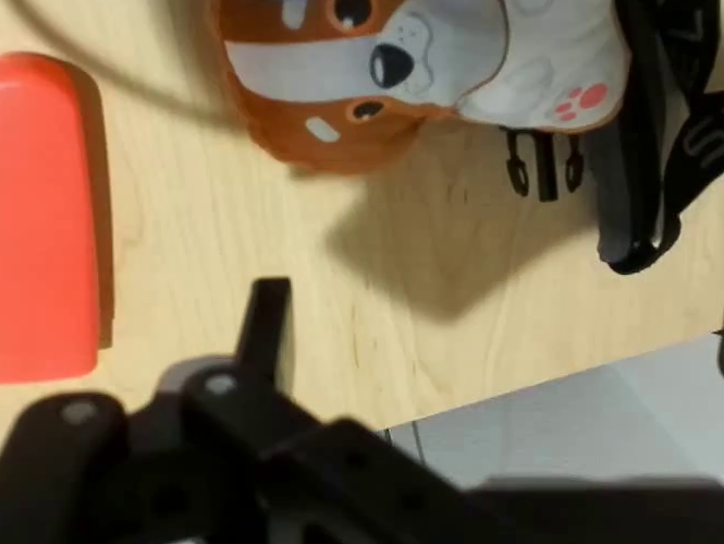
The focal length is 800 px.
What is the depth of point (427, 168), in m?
0.309
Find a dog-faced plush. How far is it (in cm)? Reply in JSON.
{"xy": [463, 28], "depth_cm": 20.7}
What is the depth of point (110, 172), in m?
0.270
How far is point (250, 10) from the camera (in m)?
0.209
